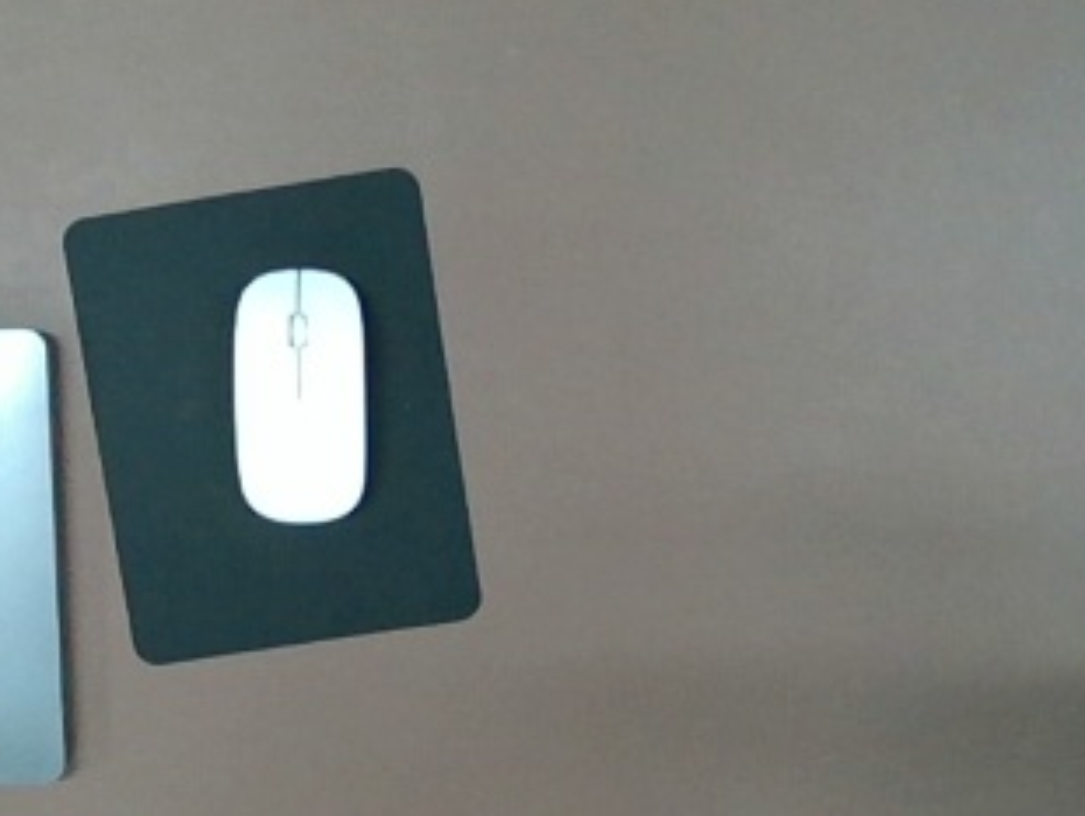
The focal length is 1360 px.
Is the mouse narrow enough to grasp if the fingers open to 4 centimeters? (yes/no)
no

which direction does the mouse have to move sideways to be centered in the pic?
right

